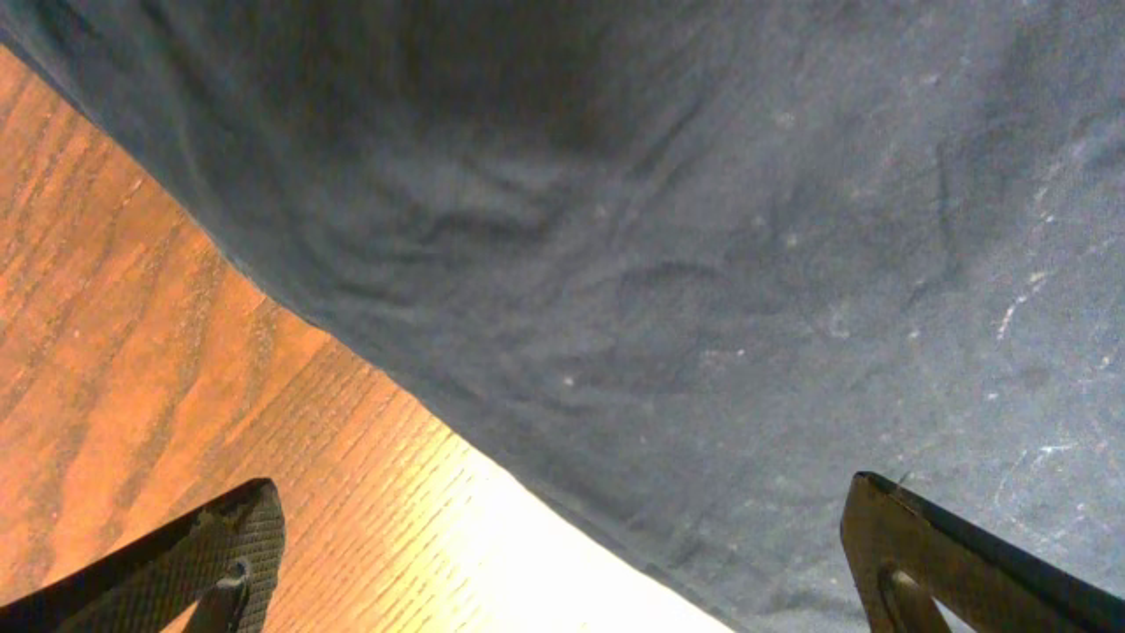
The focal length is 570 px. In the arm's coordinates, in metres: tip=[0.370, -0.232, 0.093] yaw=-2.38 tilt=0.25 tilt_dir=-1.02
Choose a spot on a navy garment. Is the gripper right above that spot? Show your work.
Navy garment: at (709, 234)
Going straight down, the gripper lands at: (543, 365)
Gap right in the image ≈ 0.053 m
Gap up in the image ≈ 0.044 m
Image right, in the arm's axes = (cos(yaw), sin(yaw)) = (cos(-2.38), sin(-2.38)) = (-0.724, -0.690)
Image up, in the arm's axes = (-sin(yaw), cos(yaw)) = (0.690, -0.724)
Move = gap right · image right + gap up · image up = 0.053 · (-0.724, -0.690) + 0.044 · (0.690, -0.724) = (-0.008, -0.068) m
Goal = tip + move = (0.370, -0.232) + (-0.008, -0.068) = (0.362, -0.300) m
Distance to move = √((-0.008)² + (-0.068)²) = 0.068 m
Lined up (within 0.02 m)? 0.068 ≥ 0.02, so no
